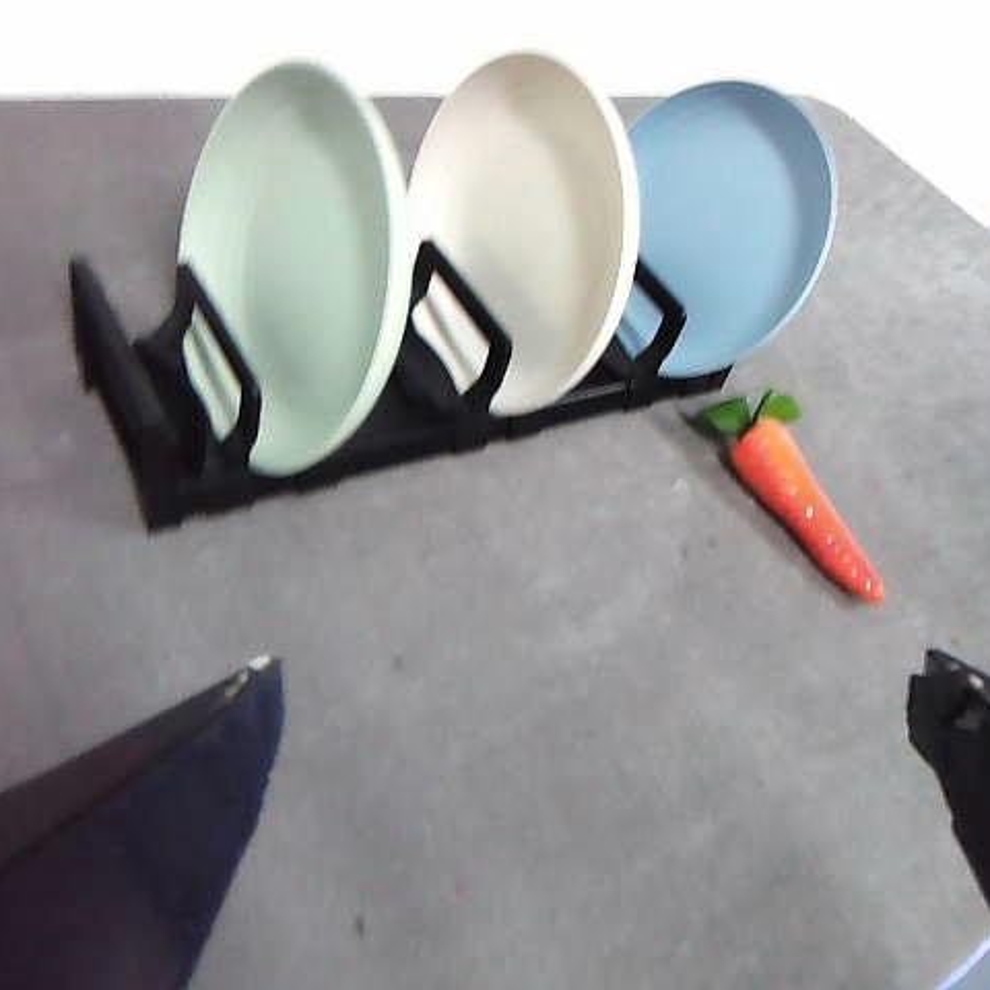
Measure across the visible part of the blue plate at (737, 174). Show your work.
True size ≈ 18.6 cm
Opposite edges: (726, 84), (749, 351)
Size in pixels = sqrt((749 - 726)^2 + (351 - 84)^2) = 268 px
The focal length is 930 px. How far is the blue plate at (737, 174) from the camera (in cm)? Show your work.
Distance from the camera = focal length * true size / size in pixels = 930 * 18.6 / 268 = 64.5 cm
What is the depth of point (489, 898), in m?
0.405
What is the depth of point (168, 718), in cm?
10.9
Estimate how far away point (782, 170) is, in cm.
62.2
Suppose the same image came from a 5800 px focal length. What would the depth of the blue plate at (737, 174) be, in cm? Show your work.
Distance from the camera = focal length * true size / size in pixels = 5800 * 18.6 / 268 = 402.5 cm
